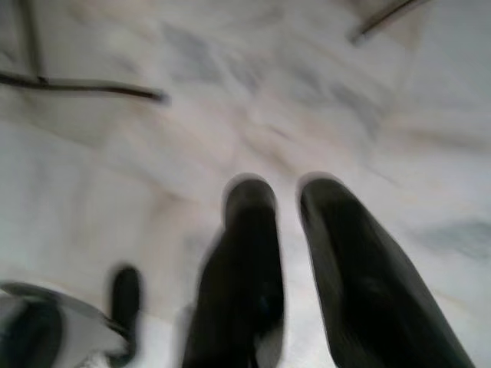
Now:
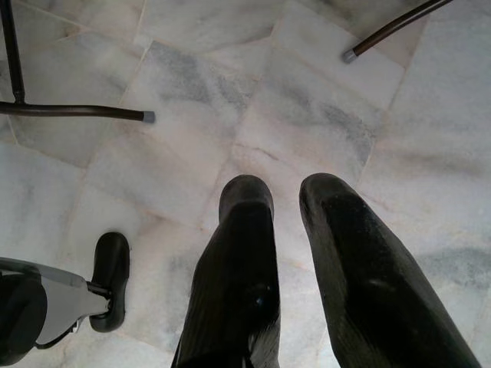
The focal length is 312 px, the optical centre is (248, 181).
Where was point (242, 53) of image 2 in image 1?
[253, 35]
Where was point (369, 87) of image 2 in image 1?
[376, 68]
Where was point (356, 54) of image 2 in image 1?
[366, 38]
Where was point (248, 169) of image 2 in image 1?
[261, 148]
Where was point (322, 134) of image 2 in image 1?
[332, 113]
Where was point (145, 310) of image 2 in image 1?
[160, 288]
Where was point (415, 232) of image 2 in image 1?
[424, 208]
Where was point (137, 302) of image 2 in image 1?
[152, 281]
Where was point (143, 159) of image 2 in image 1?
[156, 139]
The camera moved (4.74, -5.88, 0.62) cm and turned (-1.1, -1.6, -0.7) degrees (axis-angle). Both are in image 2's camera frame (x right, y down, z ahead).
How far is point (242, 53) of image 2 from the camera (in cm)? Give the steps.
Same point in image 1: (253, 35)
Lens distortion: small
Without the rotation = (253, 35) rotated by (1.1, 1.6, 0.7) degrees = (264, 28)
Parallax in y = 28 − 53 = -25 px
Pixels from centre = 28 − 181 = -153 px
Depth = (focal length × move down − pixels from centre × move ahead) ÷ parallax = (312 × (-5.88) − (-153) × 0.62) ÷ (-25) = (-1834.56 − (-94.86)) ÷ (-25) = -1739.7 ÷ (-25) = 69.6 cm
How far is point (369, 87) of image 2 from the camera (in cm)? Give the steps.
Same point in image 1: (376, 68)
Lens distortion: small
Without the rotation = (376, 68) rotated by (1.1, 1.6, 0.7) degrees = (389, 61)
Parallax in y = 61 − 87 = -26 px
Pixels from centre = 61 − 181 = -120 px
Depth = (focal length × move down − pixels from centre × move ahead) ÷ parallax = (312 × (-5.88) − (-120) × 0.62) ÷ (-26) = (-1834.56 − (-74.4)) ÷ (-26) = -1760.16 ÷ (-26) = 67.7 cm
